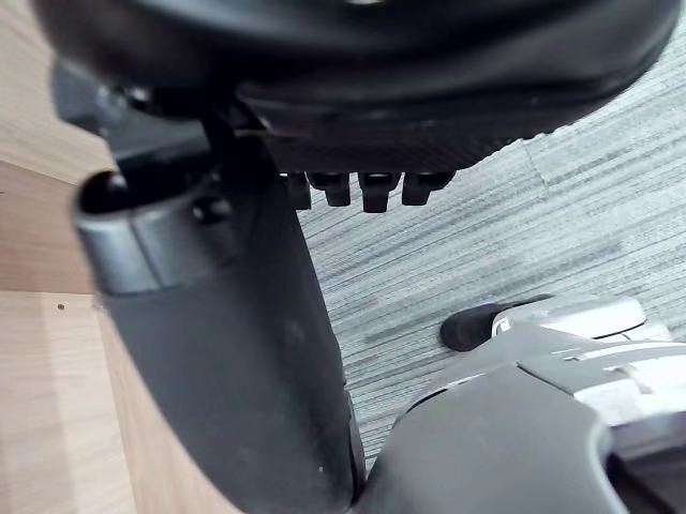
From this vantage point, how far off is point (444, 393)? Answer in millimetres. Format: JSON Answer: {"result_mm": 86}
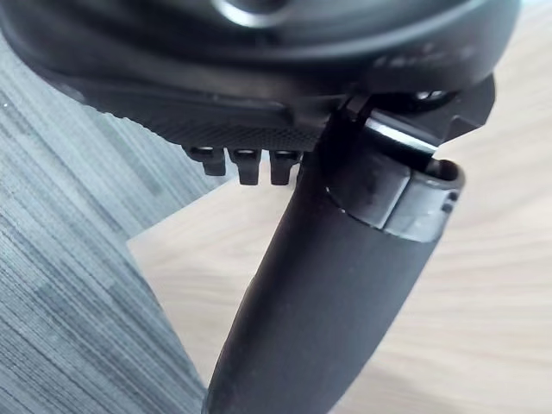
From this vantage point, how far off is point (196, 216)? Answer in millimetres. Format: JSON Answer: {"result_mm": 324}
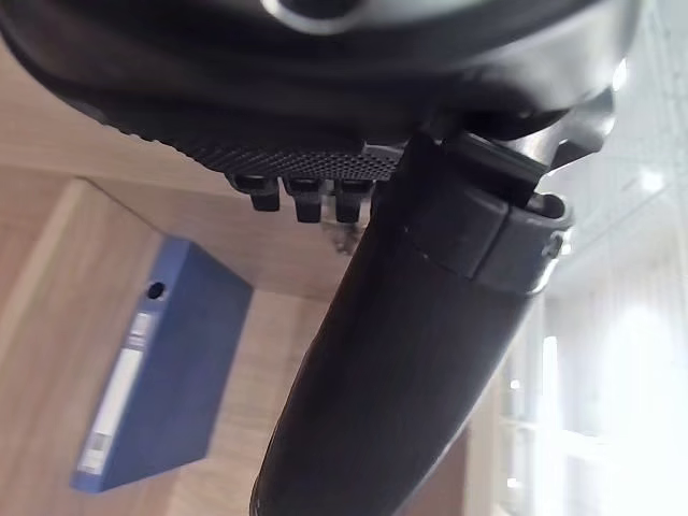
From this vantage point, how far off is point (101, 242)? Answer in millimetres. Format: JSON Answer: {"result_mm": 334}
